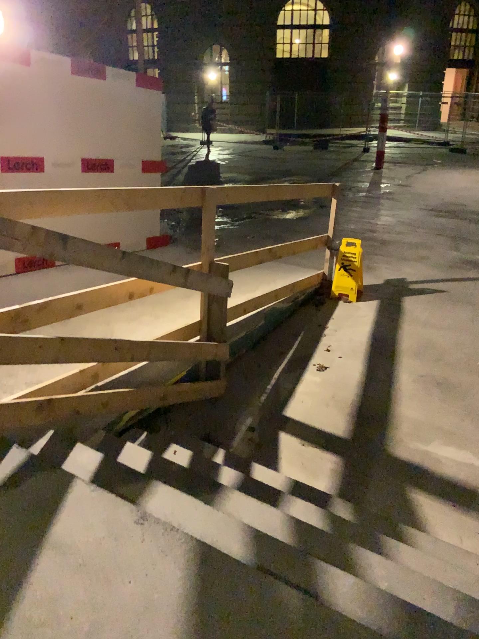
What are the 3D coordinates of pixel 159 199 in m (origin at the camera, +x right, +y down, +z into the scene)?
(-0.47, -0.67, 3.13)

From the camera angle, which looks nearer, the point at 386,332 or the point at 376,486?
the point at 376,486

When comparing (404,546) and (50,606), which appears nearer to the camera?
(50,606)

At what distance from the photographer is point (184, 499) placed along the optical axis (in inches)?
85.0

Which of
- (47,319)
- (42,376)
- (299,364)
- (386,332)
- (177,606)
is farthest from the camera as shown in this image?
(386,332)

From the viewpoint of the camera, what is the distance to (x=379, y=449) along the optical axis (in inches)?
135

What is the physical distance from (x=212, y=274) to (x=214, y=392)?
86 cm

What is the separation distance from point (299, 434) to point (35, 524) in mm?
2122

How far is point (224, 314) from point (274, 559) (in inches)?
99.9

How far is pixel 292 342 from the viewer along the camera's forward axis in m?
4.76

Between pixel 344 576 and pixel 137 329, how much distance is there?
2.52m

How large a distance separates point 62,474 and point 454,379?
3.16 meters

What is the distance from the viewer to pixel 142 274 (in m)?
2.86

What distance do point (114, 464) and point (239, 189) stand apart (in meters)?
2.44

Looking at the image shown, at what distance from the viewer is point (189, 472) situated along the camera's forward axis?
8.50 feet

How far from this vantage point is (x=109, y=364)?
115 inches

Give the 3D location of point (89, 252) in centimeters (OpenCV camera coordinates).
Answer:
(-70, -29, 250)

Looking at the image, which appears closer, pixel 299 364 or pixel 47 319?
pixel 47 319

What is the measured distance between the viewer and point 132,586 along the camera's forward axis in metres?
1.55

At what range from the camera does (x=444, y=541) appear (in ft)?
8.59

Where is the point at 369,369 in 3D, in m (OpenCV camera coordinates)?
(1.07, 0.47, 4.34)

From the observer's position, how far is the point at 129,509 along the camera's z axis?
72.4 inches

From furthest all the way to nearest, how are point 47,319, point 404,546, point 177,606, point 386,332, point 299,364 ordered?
point 386,332, point 299,364, point 47,319, point 404,546, point 177,606
